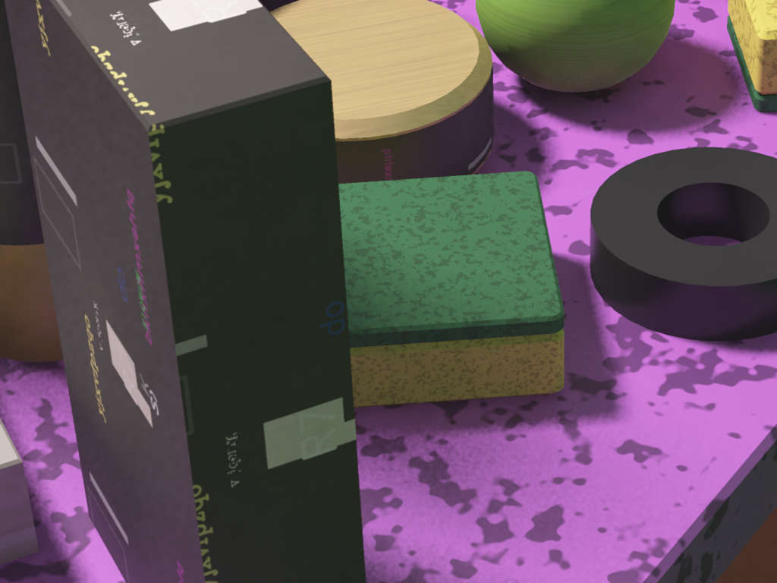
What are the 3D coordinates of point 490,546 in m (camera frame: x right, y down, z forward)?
(0.026, 0.064, 0.574)

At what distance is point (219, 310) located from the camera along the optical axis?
0.448 metres

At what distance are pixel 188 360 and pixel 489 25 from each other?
0.987 feet

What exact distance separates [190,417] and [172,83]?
0.070 meters

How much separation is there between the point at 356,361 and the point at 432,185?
0.235 ft

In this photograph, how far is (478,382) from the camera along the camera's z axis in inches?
24.25

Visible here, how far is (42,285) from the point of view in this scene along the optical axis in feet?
2.060

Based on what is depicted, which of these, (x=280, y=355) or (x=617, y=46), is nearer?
(x=280, y=355)

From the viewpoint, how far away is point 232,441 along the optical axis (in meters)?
0.468

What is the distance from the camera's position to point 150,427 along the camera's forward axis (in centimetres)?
49.0

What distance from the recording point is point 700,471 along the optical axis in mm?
594

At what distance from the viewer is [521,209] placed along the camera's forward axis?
0.645 meters

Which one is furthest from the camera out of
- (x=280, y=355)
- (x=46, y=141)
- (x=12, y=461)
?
(x=12, y=461)

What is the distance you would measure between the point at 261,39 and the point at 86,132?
46 mm

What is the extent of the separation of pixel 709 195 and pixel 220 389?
0.251 meters

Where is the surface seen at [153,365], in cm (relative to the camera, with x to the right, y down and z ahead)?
(-4.8, 1.5, 47.0)

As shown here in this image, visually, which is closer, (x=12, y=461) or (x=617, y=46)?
(x=12, y=461)

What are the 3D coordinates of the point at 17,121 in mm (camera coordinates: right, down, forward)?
(-97, -44, 597)

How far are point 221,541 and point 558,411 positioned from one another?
0.519 feet

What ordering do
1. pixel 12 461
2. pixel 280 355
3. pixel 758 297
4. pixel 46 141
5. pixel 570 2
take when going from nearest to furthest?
pixel 280 355 → pixel 46 141 → pixel 12 461 → pixel 758 297 → pixel 570 2

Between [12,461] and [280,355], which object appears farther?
[12,461]

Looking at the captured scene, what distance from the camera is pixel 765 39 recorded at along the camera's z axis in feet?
2.345

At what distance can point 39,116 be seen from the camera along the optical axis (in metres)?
0.501
